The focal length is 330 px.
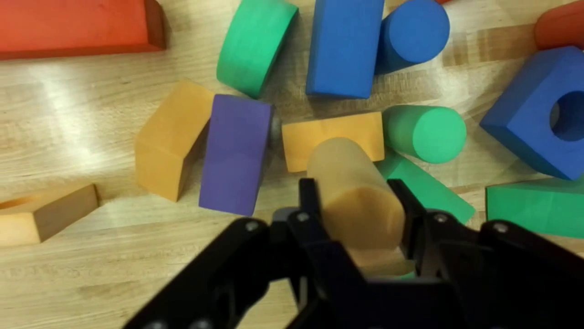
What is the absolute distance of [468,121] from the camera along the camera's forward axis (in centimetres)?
29.0

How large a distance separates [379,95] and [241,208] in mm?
153

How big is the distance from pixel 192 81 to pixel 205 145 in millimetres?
55

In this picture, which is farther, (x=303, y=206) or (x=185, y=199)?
(x=185, y=199)

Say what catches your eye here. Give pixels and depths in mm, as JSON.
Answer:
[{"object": "small orange rectangular block", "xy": [301, 137], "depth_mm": 248}, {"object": "thick purple rectangular block", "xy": [235, 155], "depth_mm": 212}]

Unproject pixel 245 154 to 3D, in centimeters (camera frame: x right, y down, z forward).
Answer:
(-3.0, -0.7, 21.2)

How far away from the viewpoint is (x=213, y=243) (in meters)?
0.107

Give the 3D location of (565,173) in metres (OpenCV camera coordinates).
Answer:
(0.214, 0.007, 0.262)

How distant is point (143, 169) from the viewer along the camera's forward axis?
0.262m

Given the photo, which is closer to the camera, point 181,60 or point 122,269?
point 181,60

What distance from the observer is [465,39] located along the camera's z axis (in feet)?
0.913

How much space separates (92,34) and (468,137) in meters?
0.307

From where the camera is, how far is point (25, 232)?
0.716 ft

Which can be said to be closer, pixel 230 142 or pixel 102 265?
pixel 230 142

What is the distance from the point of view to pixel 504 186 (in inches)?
11.50

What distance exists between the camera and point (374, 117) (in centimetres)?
24.8

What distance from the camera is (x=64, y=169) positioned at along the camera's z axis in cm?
28.7

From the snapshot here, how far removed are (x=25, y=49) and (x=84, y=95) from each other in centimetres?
5.1
